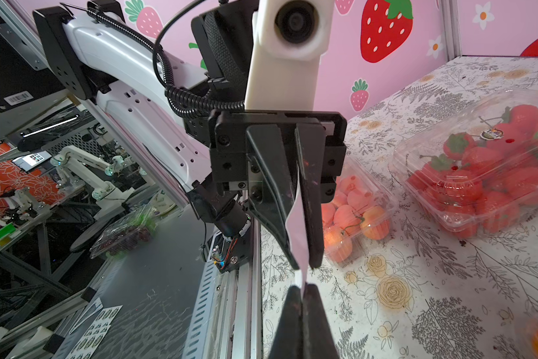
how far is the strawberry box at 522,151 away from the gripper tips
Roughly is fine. 0.31 m
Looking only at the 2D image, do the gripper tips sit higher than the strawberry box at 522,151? no
